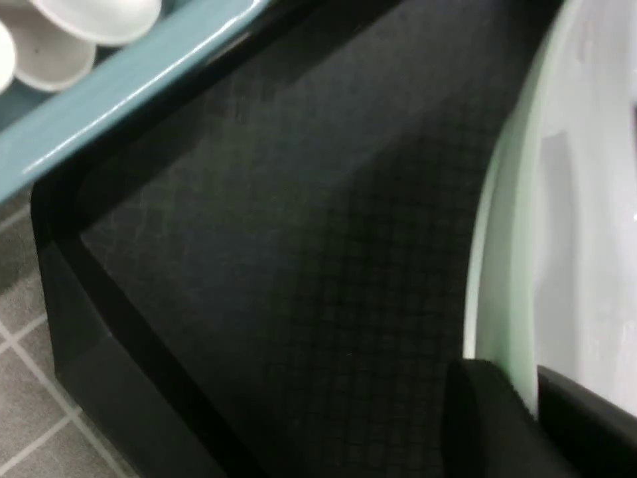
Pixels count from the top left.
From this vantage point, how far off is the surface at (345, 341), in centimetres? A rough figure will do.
approx. 28cm
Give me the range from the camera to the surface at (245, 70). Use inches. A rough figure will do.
approx. 10in
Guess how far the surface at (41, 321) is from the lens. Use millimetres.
approx. 237mm
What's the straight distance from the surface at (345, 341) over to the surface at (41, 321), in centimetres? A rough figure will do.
approx. 13cm
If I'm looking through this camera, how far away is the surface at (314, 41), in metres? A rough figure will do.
approx. 0.28m
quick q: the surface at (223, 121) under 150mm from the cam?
nope
